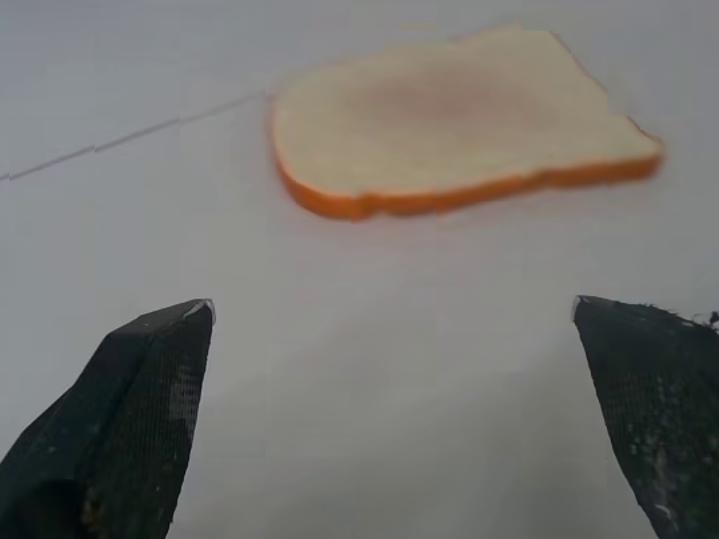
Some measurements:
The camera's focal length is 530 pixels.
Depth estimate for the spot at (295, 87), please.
9.5in
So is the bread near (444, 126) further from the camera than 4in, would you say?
Yes
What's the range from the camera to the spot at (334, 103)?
9.0in
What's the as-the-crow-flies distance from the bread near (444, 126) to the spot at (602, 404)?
5.7in
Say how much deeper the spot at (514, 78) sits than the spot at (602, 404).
5.5in
